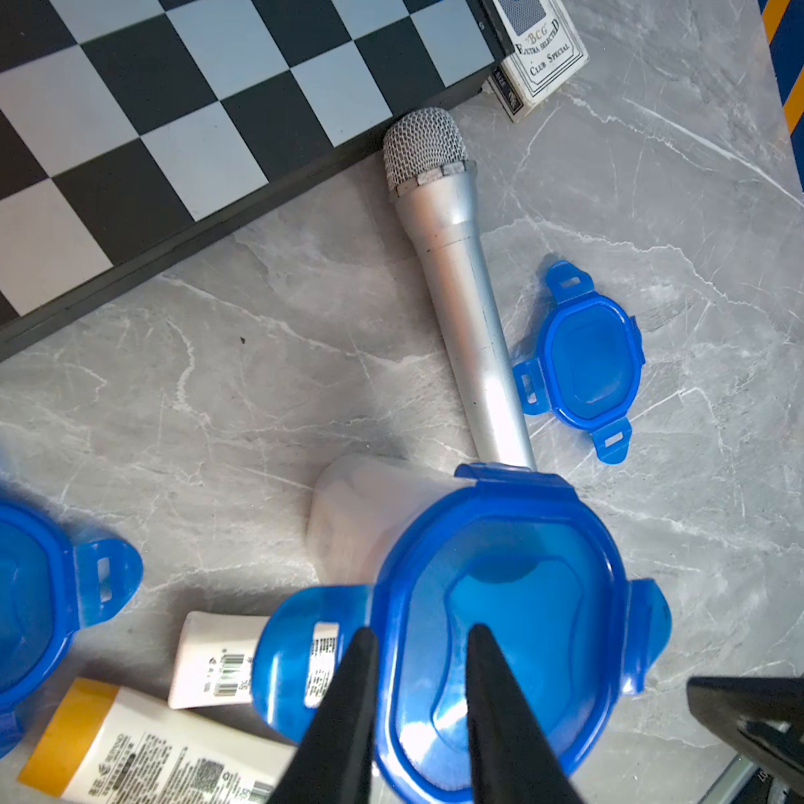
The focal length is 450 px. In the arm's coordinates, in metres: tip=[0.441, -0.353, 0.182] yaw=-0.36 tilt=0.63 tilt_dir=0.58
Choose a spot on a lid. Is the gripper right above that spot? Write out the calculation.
Lid: pixel (498, 599)
Where the gripper would land: (399, 619)
Offset right in the picture ≈ 0.029 m
Offset up in the picture ≈ -0.001 m
Picture right, in the arm's axes = (cos(yaw), sin(yaw)) = (cos(-0.36), sin(-0.36)) = (0.936, -0.352)
Picture up, in the arm's axes = (-sin(yaw), cos(yaw)) = (0.352, 0.936)
Move = offset right × picture right + offset up × picture up = 0.029 × (0.936, -0.352) + (-0.001) × (0.352, 0.936) = (0.027, -0.011) m
New position = tip + move = (0.441, -0.353) + (0.027, -0.011) = (0.468, -0.364) m
Distance to move = √(0.027² + (-0.011)²) = 0.029 m
Lined up (within 0.02 m)? 0.029 ≥ 0.02, so no
